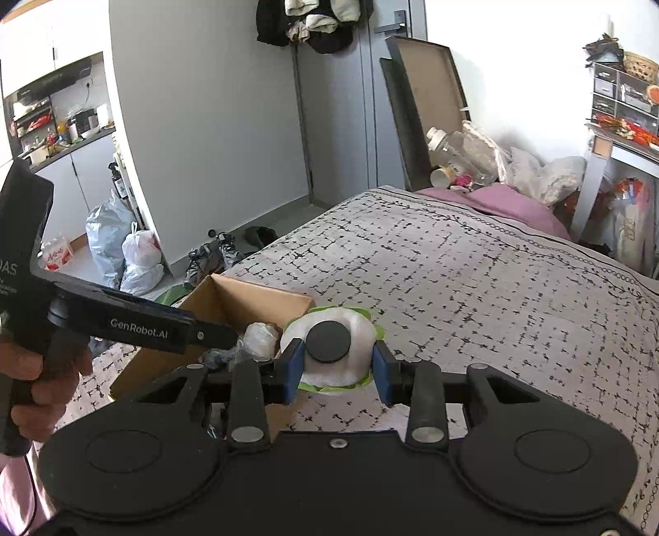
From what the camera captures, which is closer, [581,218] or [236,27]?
[581,218]

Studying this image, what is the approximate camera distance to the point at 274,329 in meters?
0.37

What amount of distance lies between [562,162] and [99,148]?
2761 mm

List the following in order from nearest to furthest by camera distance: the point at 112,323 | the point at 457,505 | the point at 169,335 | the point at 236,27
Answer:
the point at 457,505 < the point at 112,323 < the point at 169,335 < the point at 236,27

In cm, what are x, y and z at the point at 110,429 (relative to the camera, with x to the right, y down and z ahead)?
(-5.0, 3.4, 4.7)

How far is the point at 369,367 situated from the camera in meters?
0.14

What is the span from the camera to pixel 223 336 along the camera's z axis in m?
0.19

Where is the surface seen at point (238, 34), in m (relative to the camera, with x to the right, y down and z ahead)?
(-0.476, -1.129, 1.079)

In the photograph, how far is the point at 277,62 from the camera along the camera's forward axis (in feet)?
4.30

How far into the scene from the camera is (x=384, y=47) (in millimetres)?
1029

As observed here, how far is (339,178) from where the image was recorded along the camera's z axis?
1.62m

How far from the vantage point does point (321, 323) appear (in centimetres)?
15.2

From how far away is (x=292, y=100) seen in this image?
1490mm

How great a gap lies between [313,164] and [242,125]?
1.649 ft

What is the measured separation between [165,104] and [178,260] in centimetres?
74.0

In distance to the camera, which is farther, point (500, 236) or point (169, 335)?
point (500, 236)

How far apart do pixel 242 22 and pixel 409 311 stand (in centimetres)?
150.6

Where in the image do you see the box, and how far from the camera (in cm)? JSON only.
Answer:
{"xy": [231, 300], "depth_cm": 38.2}
